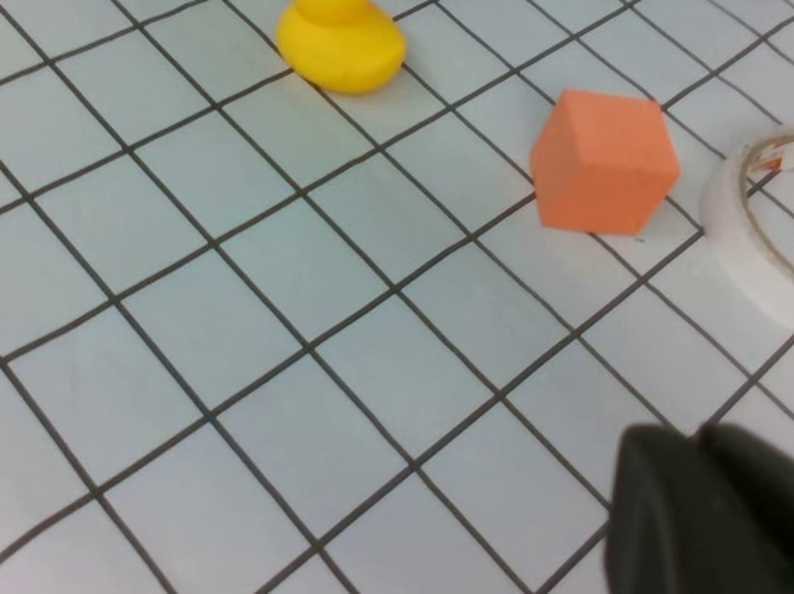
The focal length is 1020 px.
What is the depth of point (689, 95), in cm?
44.6
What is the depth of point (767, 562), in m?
0.084
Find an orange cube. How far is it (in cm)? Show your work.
Position in the image: (606, 168)
Endpoints: (532, 153), (677, 174)
Size in the image = sqrt((677 - 532)**2 + (174 - 153)**2) = 147 px
Real size ~ 5.4 cm
Depth = focal length * real size / size in the image = 1020 * 5.4 / 147 = 37.5 cm
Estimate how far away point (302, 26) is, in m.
0.389
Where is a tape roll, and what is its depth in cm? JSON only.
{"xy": [786, 295], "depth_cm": 37.0}
